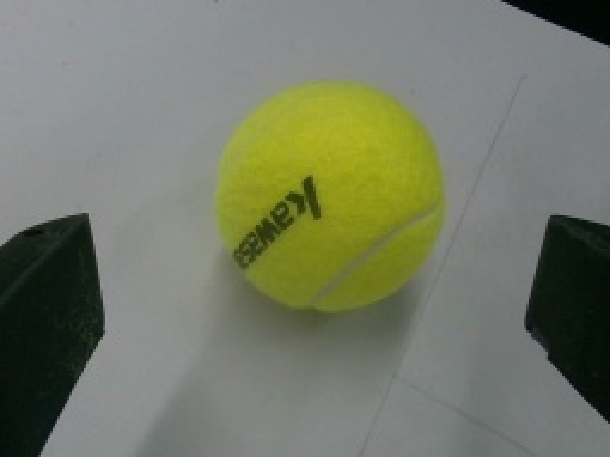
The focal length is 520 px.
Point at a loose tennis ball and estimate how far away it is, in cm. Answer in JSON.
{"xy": [331, 195], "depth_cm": 12.4}
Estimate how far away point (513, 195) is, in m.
0.219
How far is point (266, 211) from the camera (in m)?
0.130
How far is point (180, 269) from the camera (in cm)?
17.3
